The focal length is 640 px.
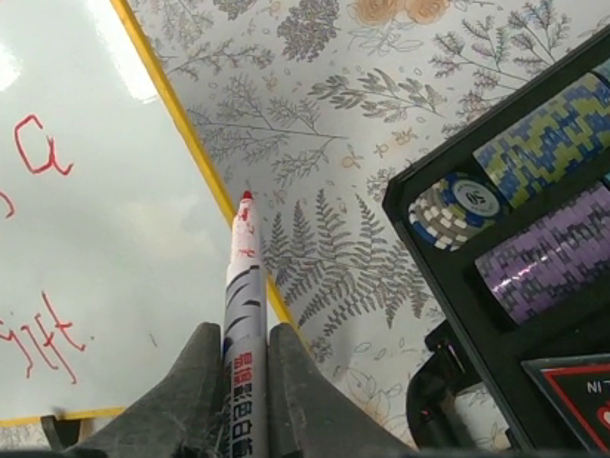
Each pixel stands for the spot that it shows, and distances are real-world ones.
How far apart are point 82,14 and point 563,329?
0.275 metres

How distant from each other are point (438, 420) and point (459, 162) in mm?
141

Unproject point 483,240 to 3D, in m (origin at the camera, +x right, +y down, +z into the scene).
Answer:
(0.091, 0.006, 0.337)

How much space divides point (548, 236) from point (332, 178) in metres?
0.185

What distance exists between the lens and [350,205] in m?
0.448

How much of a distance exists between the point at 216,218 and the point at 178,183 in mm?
28

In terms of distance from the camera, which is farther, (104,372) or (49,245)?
(104,372)

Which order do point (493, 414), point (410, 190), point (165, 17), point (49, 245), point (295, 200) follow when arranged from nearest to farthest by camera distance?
point (493, 414), point (410, 190), point (49, 245), point (295, 200), point (165, 17)

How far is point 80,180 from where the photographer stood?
1.195ft

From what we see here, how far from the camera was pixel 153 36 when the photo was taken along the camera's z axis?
618 mm

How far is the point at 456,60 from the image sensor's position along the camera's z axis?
0.440 m

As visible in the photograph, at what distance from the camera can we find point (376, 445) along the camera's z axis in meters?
0.079

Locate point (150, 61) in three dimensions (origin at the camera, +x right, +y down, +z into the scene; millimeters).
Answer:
(-76, -82, 312)

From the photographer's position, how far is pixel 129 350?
425mm

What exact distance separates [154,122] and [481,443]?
0.242 m

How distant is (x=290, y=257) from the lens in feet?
1.509

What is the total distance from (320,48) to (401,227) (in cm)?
20.4

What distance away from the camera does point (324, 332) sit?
1.404 feet

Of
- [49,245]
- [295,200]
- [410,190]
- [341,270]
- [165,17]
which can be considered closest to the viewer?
[410,190]

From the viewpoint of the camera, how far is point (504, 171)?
32.9 cm

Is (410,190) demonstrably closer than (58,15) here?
No

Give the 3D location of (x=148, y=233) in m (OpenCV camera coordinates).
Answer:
(-0.091, 0.003, 0.368)

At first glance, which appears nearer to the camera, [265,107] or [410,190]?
[410,190]
